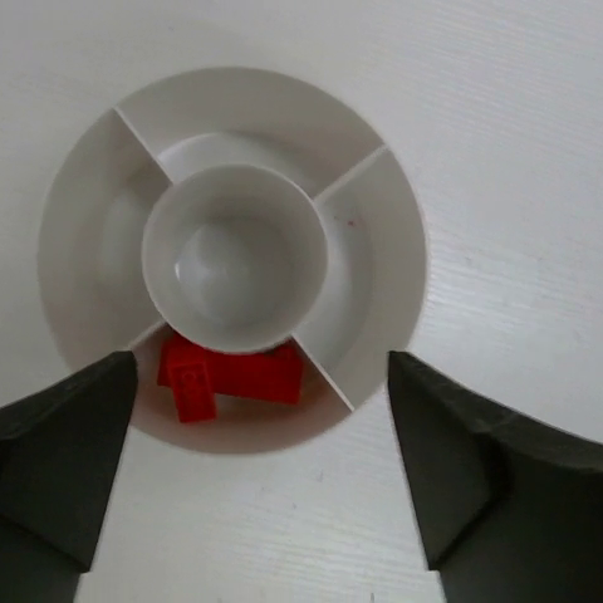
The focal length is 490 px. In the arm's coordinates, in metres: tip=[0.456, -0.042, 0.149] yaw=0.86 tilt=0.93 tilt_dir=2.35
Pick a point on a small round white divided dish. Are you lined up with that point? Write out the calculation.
Small round white divided dish: at (236, 91)
Where the gripper would land, going straight down: (255, 359)
Offset right in the image ≈ -0.005 m
Offset up in the image ≈ 0.104 m
Image right, in the arm's axes = (cos(yaw), sin(yaw)) = (cos(0.86), sin(0.86)) = (0.652, 0.758)
Image up, in the arm's axes = (-sin(yaw), cos(yaw)) = (-0.758, 0.652)
Move = offset right * image right + offset up * image up = -0.005 * (0.652, 0.758) + 0.104 * (-0.758, 0.652) = (-0.082, 0.064) m
Goal = tip + move = (0.456, -0.042) + (-0.082, 0.064) = (0.374, 0.022) m
Length of the move = sqrt((-0.082)^2 + 0.064^2) = 0.104 m
Lined up (within 0.02 m)? 0.104 >= 0.02, so no
